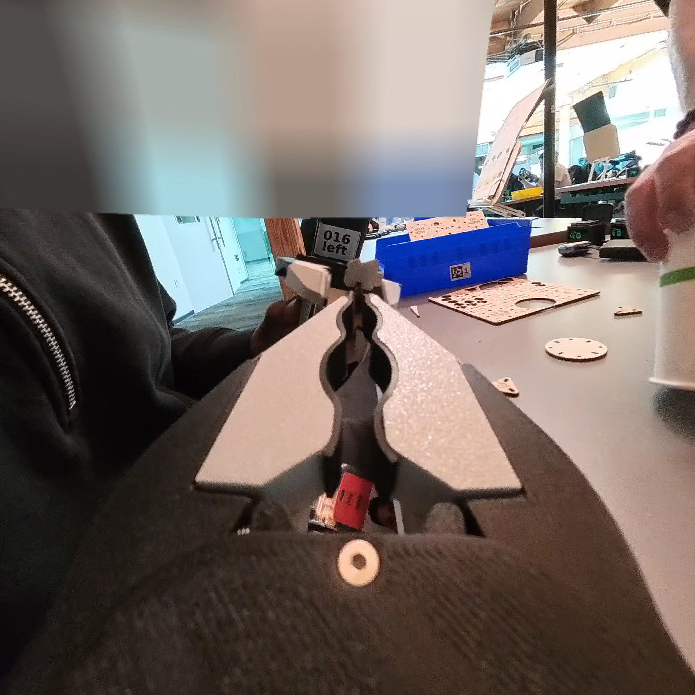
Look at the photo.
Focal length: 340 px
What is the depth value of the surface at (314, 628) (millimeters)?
Estimated at 46 millimeters.
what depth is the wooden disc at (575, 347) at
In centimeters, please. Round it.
I'd say 34 centimeters.
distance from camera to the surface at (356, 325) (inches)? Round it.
Estimated at 6 inches.
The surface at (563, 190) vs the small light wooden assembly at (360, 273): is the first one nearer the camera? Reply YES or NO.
NO
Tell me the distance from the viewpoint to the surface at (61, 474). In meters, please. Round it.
The depth is 0.18 meters.
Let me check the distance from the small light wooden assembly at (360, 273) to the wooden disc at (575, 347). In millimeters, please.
They're about 286 millimeters apart.
